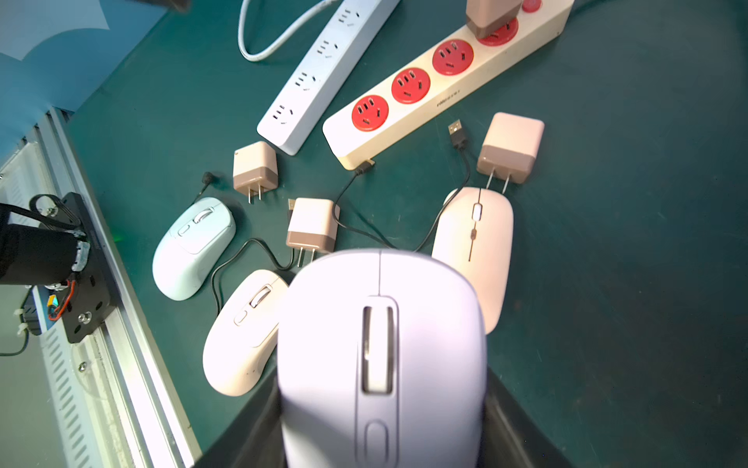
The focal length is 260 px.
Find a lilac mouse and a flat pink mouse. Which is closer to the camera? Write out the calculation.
Lilac mouse: pixel (380, 344), depth ≈ 6.7 cm
Flat pink mouse: pixel (481, 242), depth ≈ 20.3 cm
Depths: 6.7 < 20.3
Closer to the camera: lilac mouse
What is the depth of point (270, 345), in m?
0.233
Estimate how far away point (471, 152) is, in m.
0.249
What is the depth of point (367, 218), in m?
0.259
